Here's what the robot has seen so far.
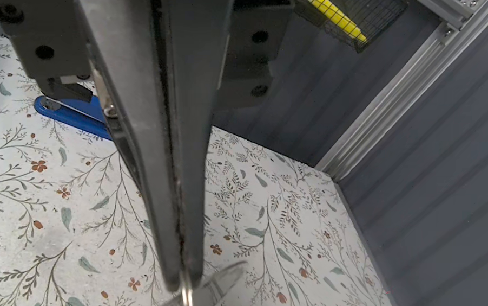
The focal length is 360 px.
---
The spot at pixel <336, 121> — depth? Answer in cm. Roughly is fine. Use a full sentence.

The spot at pixel <336, 121> sits 83 centimetres from the camera.

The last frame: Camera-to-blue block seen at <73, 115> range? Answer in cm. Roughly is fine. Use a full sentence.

Seen from the camera, the blue block seen at <73, 115> lies at a depth of 49 centimetres.

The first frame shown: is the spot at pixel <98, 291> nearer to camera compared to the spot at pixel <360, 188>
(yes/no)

Yes.

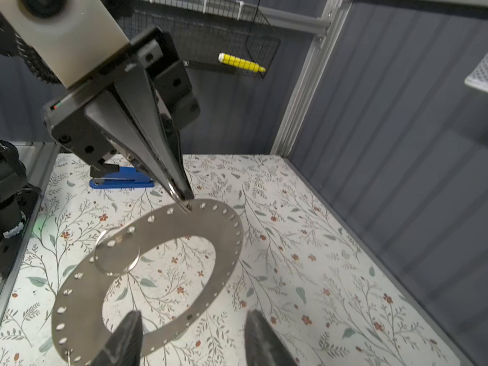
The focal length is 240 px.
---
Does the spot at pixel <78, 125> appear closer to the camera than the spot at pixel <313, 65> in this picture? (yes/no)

Yes.

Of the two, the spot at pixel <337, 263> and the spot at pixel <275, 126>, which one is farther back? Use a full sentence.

Of the spot at pixel <337, 263> and the spot at pixel <275, 126>, the one farther from the camera is the spot at pixel <275, 126>.

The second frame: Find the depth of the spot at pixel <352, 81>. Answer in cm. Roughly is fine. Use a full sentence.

The camera sees the spot at pixel <352, 81> at a depth of 70 centimetres.

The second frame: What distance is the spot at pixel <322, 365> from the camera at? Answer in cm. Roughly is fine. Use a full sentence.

The spot at pixel <322, 365> appears at a camera distance of 39 centimetres.

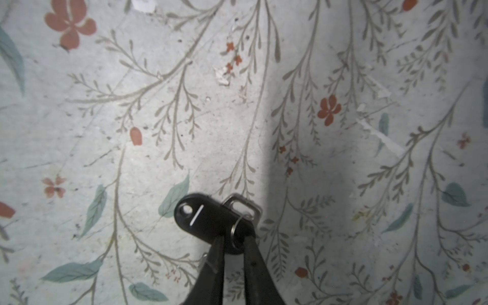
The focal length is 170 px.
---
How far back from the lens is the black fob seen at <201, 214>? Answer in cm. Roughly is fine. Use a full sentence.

Looking through the camera, the black fob seen at <201, 214> is about 9 centimetres away.

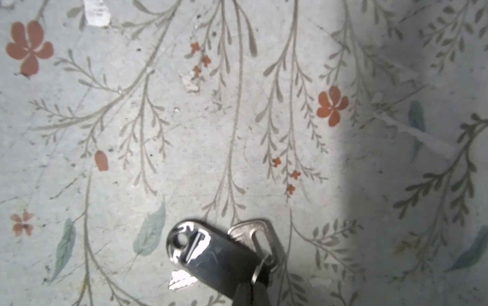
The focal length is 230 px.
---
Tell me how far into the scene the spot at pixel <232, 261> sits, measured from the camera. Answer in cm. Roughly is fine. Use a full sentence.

The distance between the lens and the spot at pixel <232, 261> is 10 centimetres.

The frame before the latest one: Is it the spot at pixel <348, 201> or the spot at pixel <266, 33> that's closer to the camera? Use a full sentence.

Out of the spot at pixel <348, 201> and the spot at pixel <266, 33>, closest to the camera is the spot at pixel <266, 33>.

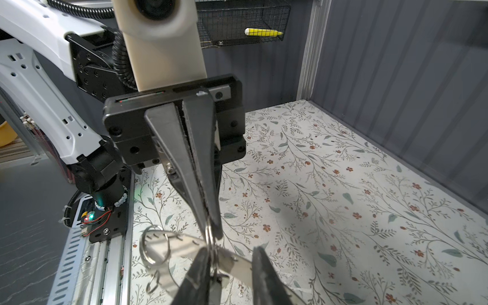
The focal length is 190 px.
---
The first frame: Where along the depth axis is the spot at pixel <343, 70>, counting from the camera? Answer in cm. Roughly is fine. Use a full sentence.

Relative to the camera, the spot at pixel <343, 70> sits at a depth of 76 centimetres.

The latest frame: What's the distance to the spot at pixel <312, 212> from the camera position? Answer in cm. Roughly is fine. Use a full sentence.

The spot at pixel <312, 212> lies at roughly 44 centimetres from the camera.

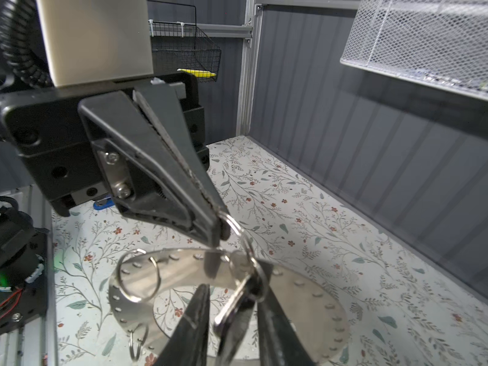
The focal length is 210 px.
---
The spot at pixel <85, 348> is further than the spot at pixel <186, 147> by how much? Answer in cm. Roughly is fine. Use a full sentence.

Seen from the camera, the spot at pixel <85, 348> lies further off than the spot at pixel <186, 147> by about 23 centimetres.

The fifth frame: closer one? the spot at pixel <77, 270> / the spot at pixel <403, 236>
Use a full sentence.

Comparing how far the spot at pixel <77, 270> and the spot at pixel <403, 236> are from the camera, the nearer is the spot at pixel <77, 270>.

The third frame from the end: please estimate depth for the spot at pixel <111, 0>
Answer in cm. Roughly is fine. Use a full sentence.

Measured from the camera, the spot at pixel <111, 0> is 9 centimetres away.

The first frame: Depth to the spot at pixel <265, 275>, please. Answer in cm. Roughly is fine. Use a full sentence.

Along the camera's viewing axis, the spot at pixel <265, 275> is 51 centimetres out.

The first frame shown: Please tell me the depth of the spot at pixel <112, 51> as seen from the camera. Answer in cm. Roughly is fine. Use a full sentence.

The spot at pixel <112, 51> sits 9 centimetres from the camera.

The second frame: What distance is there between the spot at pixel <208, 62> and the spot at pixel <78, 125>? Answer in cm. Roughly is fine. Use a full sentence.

The spot at pixel <78, 125> lies at a distance from the spot at pixel <208, 62> of about 43 centimetres.

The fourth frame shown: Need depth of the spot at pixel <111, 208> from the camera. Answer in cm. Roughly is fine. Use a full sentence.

Measured from the camera, the spot at pixel <111, 208> is 10 centimetres away.

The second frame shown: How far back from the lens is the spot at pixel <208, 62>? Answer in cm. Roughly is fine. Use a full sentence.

The spot at pixel <208, 62> lies at roughly 51 centimetres from the camera.

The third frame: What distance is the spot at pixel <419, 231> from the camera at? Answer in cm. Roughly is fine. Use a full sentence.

The depth of the spot at pixel <419, 231> is 13 centimetres.

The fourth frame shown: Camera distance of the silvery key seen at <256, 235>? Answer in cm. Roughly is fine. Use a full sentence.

The silvery key seen at <256, 235> sits 11 centimetres from the camera.

